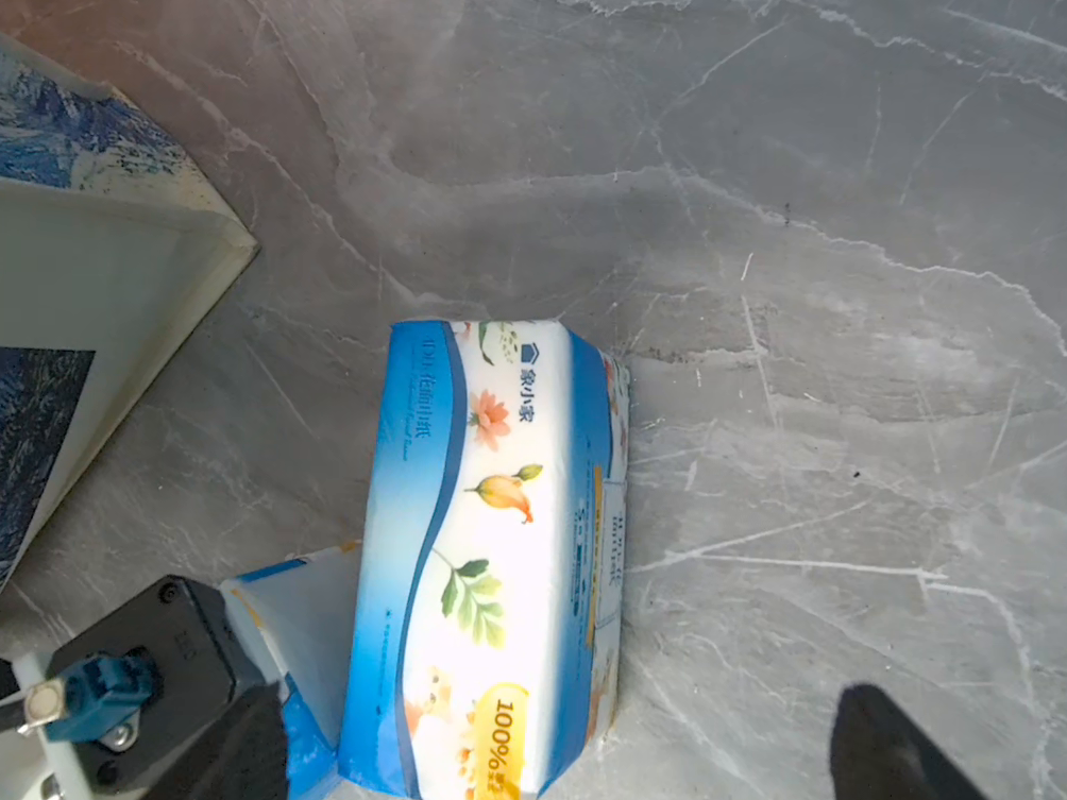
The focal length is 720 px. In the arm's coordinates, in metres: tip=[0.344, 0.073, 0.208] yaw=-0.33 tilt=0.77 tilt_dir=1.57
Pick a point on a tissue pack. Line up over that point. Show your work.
Tissue pack: at (493, 530)
Spot straight below the gripper: (714, 592)
Error right in the picture ≈ -0.055 m
Error up in the picture ≈ 0.021 m
Picture right, in the arm's axes = (cos(yaw), sin(yaw)) = (cos(-0.33), sin(-0.33)) = (0.946, -0.324)
Picture up, in the arm's axes = (-sin(yaw), cos(yaw)) = (0.324, 0.946)
Move = error right · picture right + error up · picture up = -0.055 · (0.946, -0.324) + 0.021 · (0.324, 0.946) = (-0.045, 0.038) m
Target = tip + move = (0.344, 0.073) + (-0.045, 0.038) = (0.299, 0.111) m
Distance to move = √((-0.045)² + 0.038²) = 0.059 m
Lined up already (within 0.02 m)? 0.059 ≥ 0.02, so no
